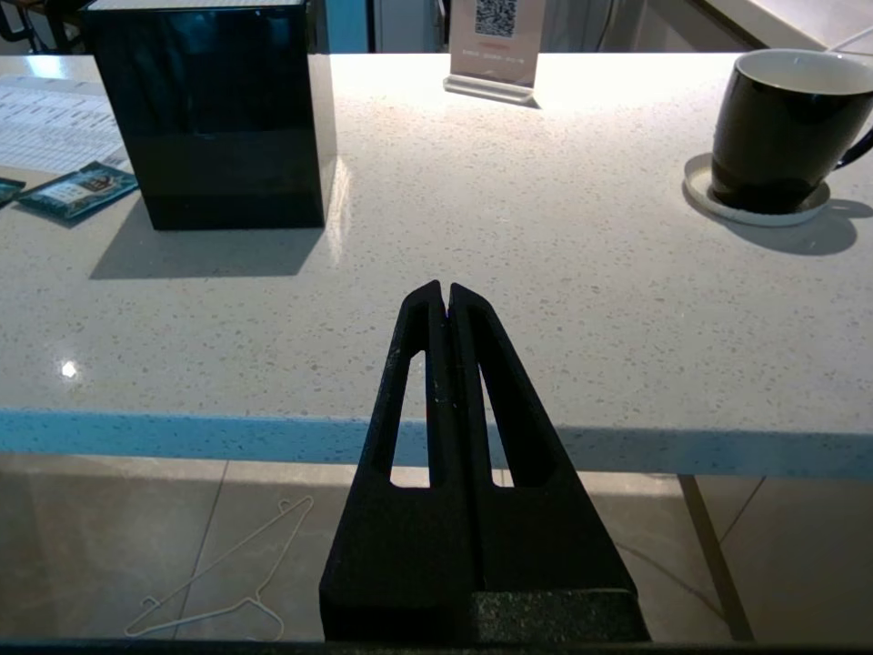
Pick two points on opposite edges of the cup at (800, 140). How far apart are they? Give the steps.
Real span ~ 11.8 cm
Opposite edges: (792, 211), (812, 52)
Span in the image = sqrt((812 - 792)**2 + (211 - 52)**2) = 160 px
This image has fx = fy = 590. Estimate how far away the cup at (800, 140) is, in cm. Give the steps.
Depth = focal length * real span / span in the image = 590 * 11.8 / 160 = 43.5 cm
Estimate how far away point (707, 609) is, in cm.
109.4
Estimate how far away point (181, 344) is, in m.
0.370
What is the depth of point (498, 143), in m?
0.554
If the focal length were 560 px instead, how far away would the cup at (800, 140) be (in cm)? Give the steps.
Depth = focal length * real span / span in the image = 560 * 11.8 / 160 = 41.3 cm
